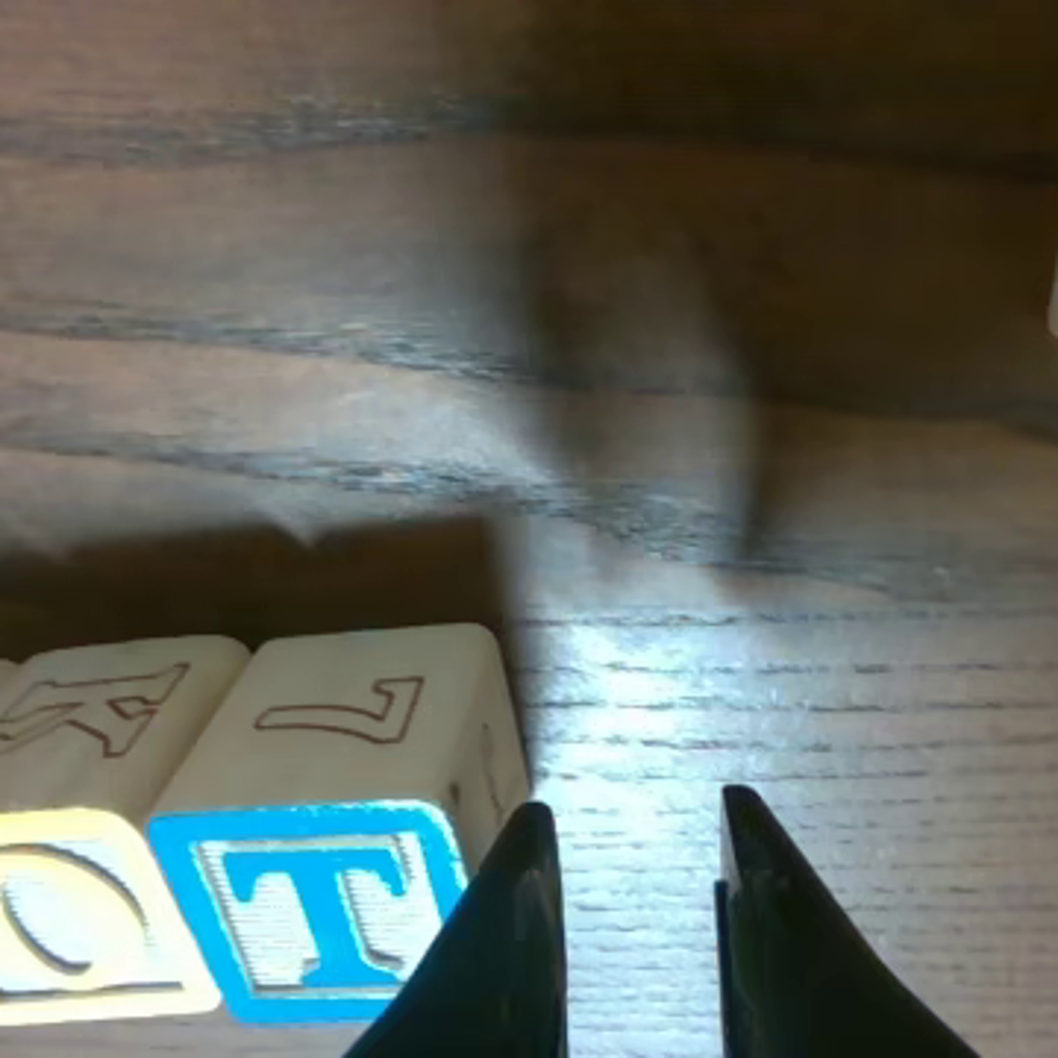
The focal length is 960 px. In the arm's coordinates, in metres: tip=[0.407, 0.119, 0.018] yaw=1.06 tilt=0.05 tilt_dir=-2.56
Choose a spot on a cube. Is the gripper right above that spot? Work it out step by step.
Cube: at (348, 789)
Spot straight below the gripper: (619, 716)
Error right in the picture ~ -0.024 m
Error up in the picture ~ 0.012 m (measured parallel to the ground, though from here the point appears below the landing spot)
Picture right, in the arm's axes = (cos(yaw), sin(yaw)) = (cos(1.06), sin(1.06)) = (0.489, 0.872)
Picture up, in the arm's axes = (-sin(yaw), cos(yaw)) = (-0.872, 0.489)
Move = error right * picture right + error up * picture up = -0.024 * (0.489, 0.872) + 0.012 * (-0.872, 0.489) = (-0.022, -0.015) m
Target = tip + move = (0.407, 0.119) + (-0.022, -0.015) = (0.385, 0.104) m
Distance to move = sqrt((-0.022)**2 + (-0.015)**2) = 0.027 m
Lined up (within 0.02 m)? 0.027 >= 0.02, so no
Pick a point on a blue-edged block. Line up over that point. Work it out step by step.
Blue-edged block: at (315, 886)
Spot straight below the gripper: (619, 716)
Error right in the picture ~ -0.028 m
Error up in the picture ~ 0.001 m
Picture right, in the arm's axes = (cos(yaw), sin(yaw)) = (cos(1.06), sin(1.06)) = (0.489, 0.872)
Picture up, in the arm's axes = (-sin(yaw), cos(yaw)) = (-0.872, 0.489)
Move = error right * picture right + error up * picture up = -0.028 * (0.489, 0.872) + 0.001 * (-0.872, 0.489) = (-0.015, -0.024) m
Target = tip + move = (0.407, 0.119) + (-0.015, -0.024) = (0.392, 0.095) m
Distance to move = sqrt((-0.015)**2 + (-0.024)**2) = 0.028 m
Lined up before moving (within 0.02 m)? 0.028 >= 0.02, so no
